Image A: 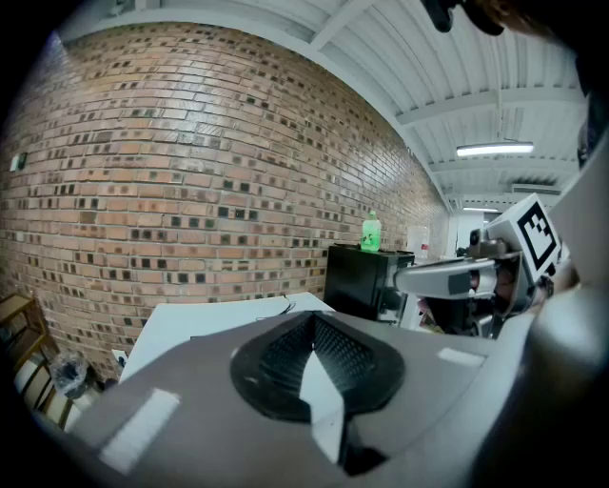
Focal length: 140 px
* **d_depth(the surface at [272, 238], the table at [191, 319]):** 11.1 inches.
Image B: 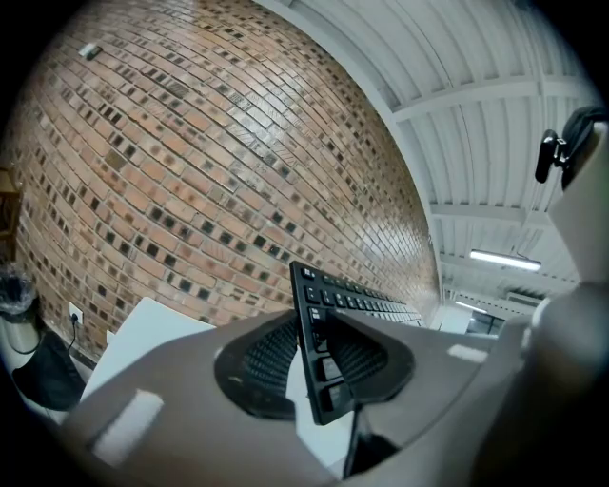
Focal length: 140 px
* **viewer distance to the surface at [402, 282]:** 54.1 inches.
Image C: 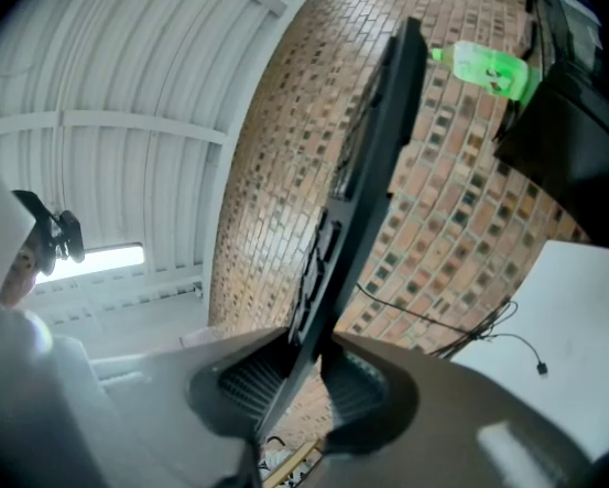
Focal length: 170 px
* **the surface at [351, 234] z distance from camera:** 2.7 inches.
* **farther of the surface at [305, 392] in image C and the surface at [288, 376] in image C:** The surface at [305, 392] in image C.
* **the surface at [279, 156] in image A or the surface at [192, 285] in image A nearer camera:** The surface at [192, 285] in image A.
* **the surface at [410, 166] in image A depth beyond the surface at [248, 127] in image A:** 40.1 inches.
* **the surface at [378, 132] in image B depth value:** 33.6 inches.
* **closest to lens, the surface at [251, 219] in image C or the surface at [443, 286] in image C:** The surface at [443, 286] in image C.
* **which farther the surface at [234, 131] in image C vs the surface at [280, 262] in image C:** The surface at [234, 131] in image C.
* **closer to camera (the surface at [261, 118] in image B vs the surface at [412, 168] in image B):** The surface at [261, 118] in image B.
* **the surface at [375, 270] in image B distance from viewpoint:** 40.5 inches.
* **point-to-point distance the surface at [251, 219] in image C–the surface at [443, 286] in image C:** 41.2 inches.
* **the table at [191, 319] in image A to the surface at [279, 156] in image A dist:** 32.5 inches.
